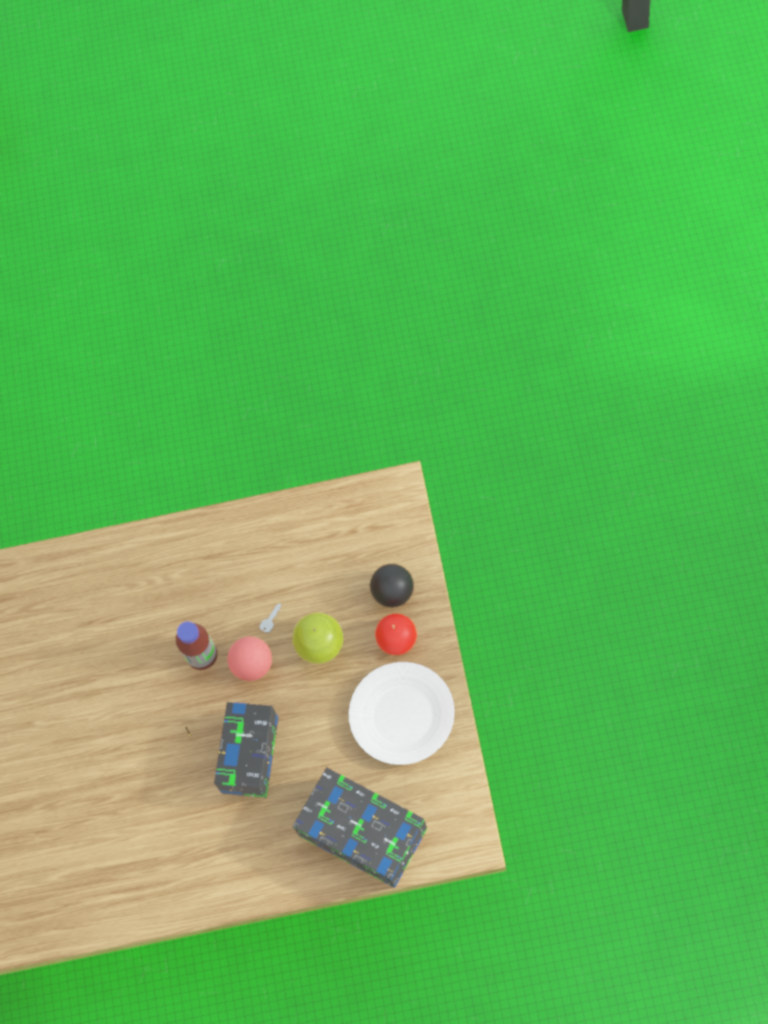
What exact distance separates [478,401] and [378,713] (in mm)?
1076

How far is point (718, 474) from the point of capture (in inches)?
140.82

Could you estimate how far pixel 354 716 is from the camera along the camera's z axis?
2.755 metres

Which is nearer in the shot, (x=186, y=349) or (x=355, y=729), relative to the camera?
(x=355, y=729)

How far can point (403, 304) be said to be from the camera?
378.9 centimetres

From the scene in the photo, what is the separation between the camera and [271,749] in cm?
274.7

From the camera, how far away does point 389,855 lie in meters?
2.621

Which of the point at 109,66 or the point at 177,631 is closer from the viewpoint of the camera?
the point at 177,631

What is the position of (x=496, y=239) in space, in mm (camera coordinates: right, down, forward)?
(233, -563, 3825)

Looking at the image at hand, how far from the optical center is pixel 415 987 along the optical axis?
326.6 centimetres

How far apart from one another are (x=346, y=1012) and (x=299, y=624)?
2.841 ft

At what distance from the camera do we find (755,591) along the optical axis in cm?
347.9

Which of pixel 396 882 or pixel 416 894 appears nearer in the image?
pixel 396 882

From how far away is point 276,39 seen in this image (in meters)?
4.074

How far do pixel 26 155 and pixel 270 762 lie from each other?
182.2 centimetres

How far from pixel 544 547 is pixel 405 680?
33.32 inches

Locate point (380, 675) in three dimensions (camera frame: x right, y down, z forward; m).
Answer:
(-0.005, 0.245, 2.777)

